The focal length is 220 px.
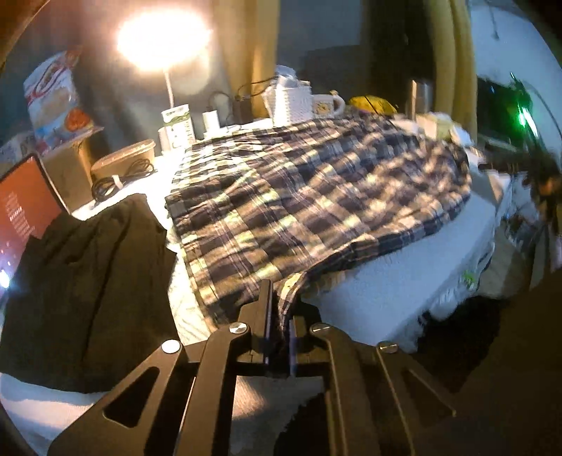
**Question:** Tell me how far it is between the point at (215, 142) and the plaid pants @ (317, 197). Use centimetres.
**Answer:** 32.5 cm

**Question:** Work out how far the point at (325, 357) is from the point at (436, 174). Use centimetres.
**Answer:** 29.4 cm

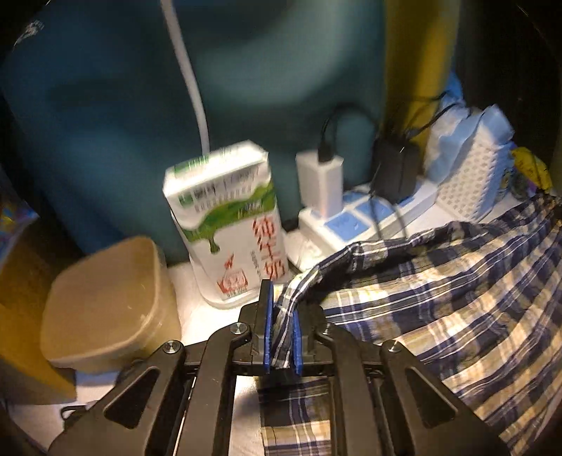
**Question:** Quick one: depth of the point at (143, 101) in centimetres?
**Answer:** 11.0 cm

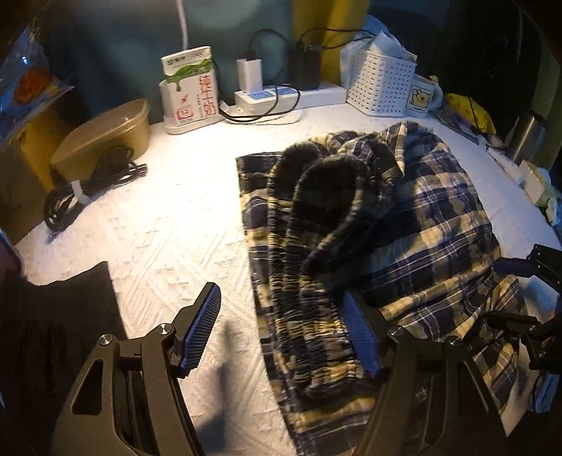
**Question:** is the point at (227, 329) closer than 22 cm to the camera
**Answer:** Yes

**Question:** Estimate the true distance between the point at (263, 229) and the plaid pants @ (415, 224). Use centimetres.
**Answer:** 10.8 cm

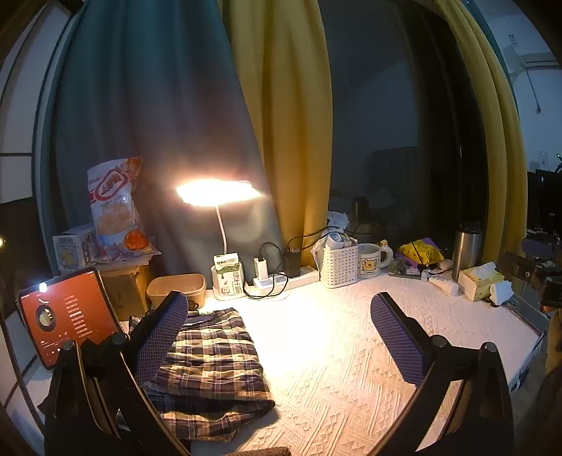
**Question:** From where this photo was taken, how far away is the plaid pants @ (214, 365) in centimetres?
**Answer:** 28.2 cm

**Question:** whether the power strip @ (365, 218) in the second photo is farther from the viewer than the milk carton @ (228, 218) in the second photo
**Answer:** Yes

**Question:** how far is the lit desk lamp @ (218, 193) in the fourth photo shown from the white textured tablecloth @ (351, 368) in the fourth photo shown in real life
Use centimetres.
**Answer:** 44.1 cm

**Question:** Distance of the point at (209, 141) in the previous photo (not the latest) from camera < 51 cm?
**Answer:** Yes

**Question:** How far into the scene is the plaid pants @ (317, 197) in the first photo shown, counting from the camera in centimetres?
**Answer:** 23.8 cm

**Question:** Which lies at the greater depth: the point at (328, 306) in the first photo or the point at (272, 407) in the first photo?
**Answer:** The point at (328, 306) in the first photo

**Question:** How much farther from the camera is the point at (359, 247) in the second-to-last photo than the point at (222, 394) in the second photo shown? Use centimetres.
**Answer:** 6.8 cm

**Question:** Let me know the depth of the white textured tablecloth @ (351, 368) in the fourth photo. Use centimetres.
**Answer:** 29.9 cm

